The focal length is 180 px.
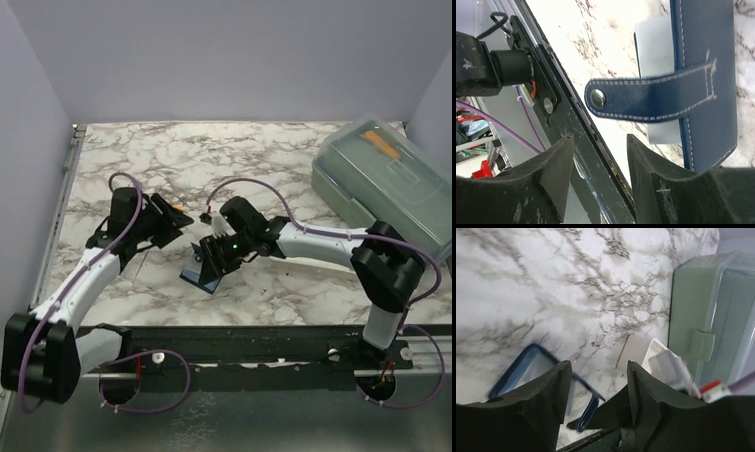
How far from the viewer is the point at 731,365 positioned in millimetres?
515

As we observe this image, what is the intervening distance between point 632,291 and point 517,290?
0.770 ft

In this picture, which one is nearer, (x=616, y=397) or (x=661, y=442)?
(x=661, y=442)

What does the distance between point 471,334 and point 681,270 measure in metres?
0.477

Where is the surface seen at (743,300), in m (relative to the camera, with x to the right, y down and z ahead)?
(0.314, -0.095, 0.418)

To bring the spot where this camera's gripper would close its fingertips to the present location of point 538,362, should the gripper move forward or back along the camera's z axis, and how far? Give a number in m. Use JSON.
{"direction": "forward", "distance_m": 0.092}

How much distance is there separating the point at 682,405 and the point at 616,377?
1.215 feet

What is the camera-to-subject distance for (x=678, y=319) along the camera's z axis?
54.0 centimetres

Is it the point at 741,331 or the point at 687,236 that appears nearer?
the point at 741,331

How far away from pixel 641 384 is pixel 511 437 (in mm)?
61

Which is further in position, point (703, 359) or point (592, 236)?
point (703, 359)

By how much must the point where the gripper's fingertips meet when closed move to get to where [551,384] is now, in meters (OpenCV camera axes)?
(-0.022, 0.003, -0.053)

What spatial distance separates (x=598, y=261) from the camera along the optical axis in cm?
28.2

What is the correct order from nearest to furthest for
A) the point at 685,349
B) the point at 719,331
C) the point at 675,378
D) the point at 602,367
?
the point at 675,378
the point at 602,367
the point at 719,331
the point at 685,349

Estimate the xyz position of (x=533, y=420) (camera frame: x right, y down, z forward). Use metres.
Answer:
(-0.029, 0.031, 0.072)

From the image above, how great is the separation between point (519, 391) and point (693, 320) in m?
0.507

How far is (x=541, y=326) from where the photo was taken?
0.789 feet

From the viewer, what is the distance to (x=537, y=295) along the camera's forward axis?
22.4 centimetres

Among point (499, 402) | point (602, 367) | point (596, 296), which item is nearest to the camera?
point (499, 402)

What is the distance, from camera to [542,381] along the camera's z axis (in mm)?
98

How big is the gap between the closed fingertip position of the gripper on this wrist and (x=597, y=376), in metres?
0.225

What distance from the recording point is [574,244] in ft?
0.797

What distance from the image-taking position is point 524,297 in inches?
8.37

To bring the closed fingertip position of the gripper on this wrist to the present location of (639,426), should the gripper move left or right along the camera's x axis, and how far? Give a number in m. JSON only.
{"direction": "right", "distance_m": 0.024}

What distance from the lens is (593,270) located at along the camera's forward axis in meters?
0.280

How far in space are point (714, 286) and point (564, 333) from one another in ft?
1.202

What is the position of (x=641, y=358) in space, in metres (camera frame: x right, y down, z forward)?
(0.066, 0.031, 0.357)
